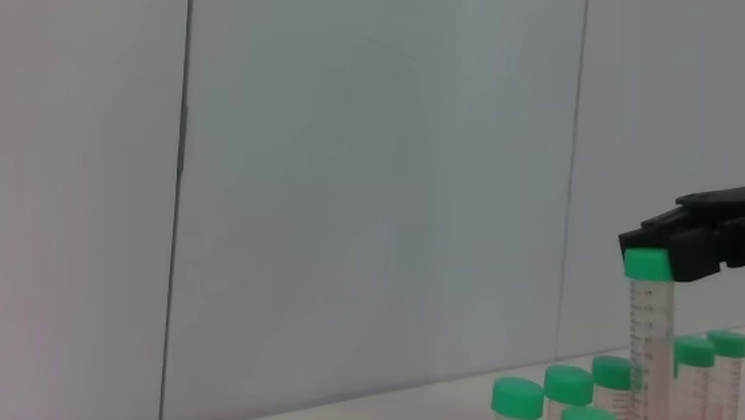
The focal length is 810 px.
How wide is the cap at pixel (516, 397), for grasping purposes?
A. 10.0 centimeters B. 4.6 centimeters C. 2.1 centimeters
C. 2.1 centimeters
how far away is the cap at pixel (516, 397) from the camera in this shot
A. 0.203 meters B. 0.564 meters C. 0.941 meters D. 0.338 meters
D. 0.338 meters
